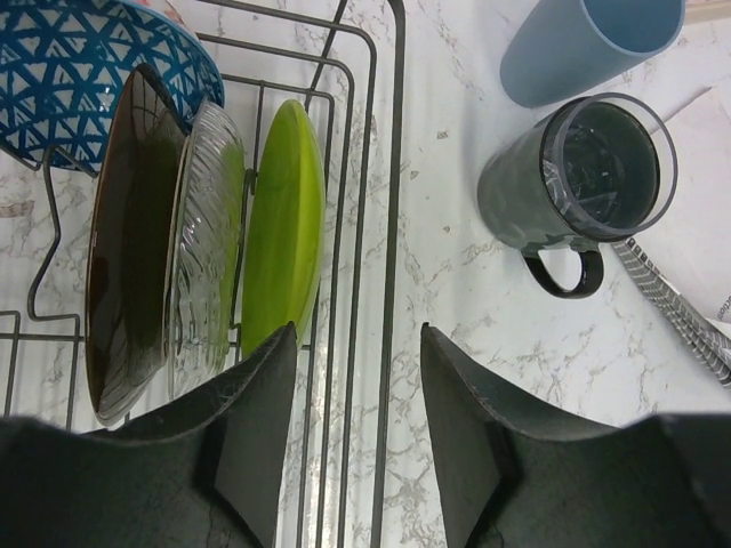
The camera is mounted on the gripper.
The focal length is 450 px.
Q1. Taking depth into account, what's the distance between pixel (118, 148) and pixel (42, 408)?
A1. Roughly 8.2 inches.

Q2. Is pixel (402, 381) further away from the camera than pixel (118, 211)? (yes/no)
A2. Yes.

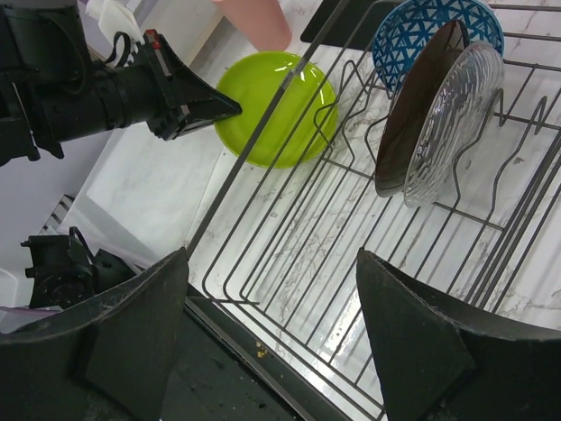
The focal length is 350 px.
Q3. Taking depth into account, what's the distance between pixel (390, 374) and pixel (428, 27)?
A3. Roughly 12.8 inches.

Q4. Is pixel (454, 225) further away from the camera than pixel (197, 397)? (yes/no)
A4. No.

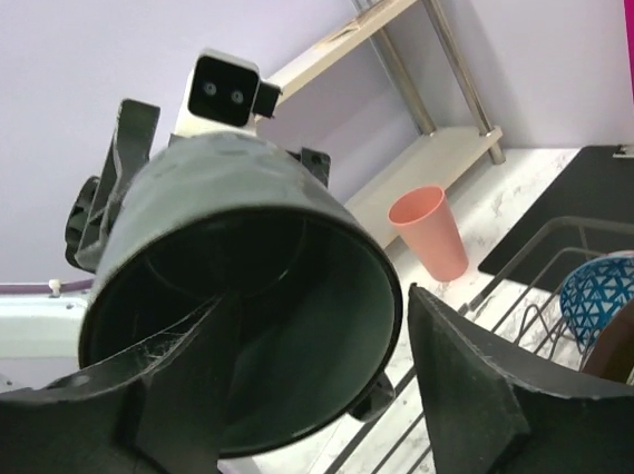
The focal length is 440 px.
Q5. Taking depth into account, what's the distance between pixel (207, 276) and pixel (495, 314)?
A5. Roughly 17.9 inches.

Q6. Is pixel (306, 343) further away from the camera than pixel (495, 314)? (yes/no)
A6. No.

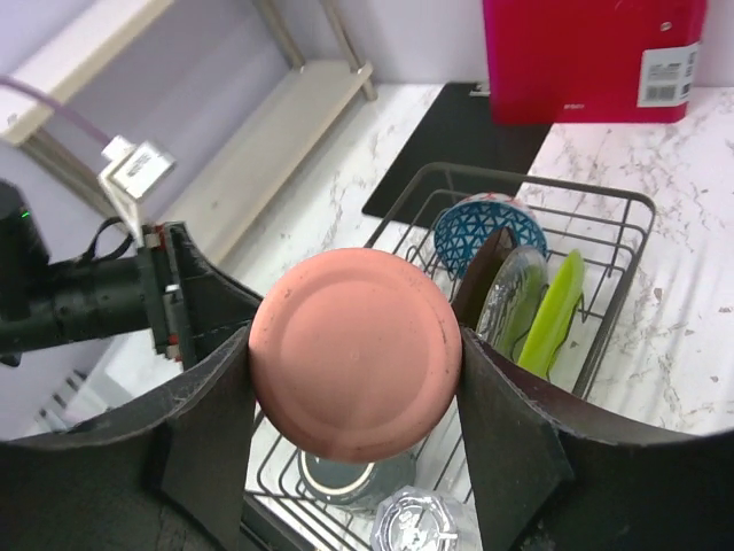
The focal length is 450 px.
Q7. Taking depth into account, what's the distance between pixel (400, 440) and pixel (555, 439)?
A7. Roughly 2.4 inches.

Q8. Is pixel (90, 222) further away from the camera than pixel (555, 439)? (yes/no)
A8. Yes.

